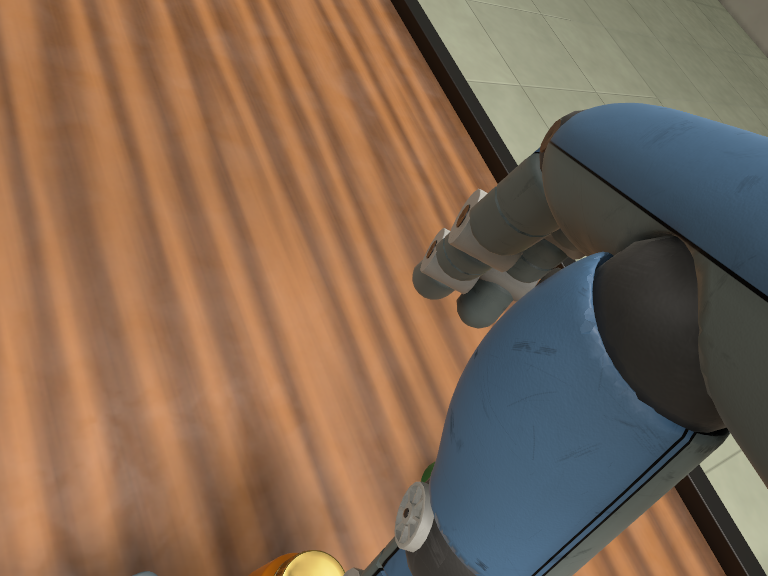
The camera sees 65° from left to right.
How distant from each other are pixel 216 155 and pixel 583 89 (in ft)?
9.652

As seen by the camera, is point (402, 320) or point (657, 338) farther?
point (402, 320)

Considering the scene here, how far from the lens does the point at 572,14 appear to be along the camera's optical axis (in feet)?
11.911

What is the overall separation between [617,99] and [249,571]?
11.121 feet

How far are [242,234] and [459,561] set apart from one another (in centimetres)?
49.3

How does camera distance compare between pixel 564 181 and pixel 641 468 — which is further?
pixel 564 181

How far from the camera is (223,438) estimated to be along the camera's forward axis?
479 millimetres

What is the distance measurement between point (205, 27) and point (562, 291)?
0.727m

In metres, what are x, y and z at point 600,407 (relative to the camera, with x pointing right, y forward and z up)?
(0.040, 0.110, -0.022)

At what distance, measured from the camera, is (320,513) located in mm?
484

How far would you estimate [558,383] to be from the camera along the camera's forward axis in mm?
114

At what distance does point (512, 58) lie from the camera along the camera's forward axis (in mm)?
2964

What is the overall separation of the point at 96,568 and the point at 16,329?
0.603 ft

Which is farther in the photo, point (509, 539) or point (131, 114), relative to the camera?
point (131, 114)

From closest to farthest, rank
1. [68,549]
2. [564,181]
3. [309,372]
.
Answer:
[564,181] → [68,549] → [309,372]

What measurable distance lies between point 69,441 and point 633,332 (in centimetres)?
43.0

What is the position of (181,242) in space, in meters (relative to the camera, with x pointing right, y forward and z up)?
(-0.186, 0.555, 0.042)

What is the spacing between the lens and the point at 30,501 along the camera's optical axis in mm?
399

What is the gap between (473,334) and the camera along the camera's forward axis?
66.5cm

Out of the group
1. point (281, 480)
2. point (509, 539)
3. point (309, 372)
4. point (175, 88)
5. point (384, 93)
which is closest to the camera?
point (509, 539)

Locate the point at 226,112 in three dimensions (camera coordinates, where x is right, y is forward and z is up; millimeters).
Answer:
(-174, 668, 194)

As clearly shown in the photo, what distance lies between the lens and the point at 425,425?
1.882 feet

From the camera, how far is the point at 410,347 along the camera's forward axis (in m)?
0.614
